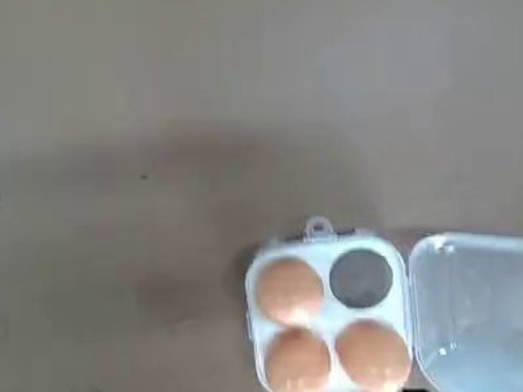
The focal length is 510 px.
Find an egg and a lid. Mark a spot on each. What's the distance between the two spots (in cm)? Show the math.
Egg: pixel (371, 350), depth ≈ 32.4 cm
Lid: pixel (511, 341), depth ≈ 30.4 cm
Offset across the image ≈ 8.2 cm
Depth offset = 32.4 - 30.4 = 2.0 cm
Straight-line distance = √(offset across the image² + depth offset²) = √(8.2² + 2.0²) = 8.4 cm
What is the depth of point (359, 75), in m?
0.333
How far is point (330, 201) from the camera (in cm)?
34.7
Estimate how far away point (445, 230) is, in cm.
35.3
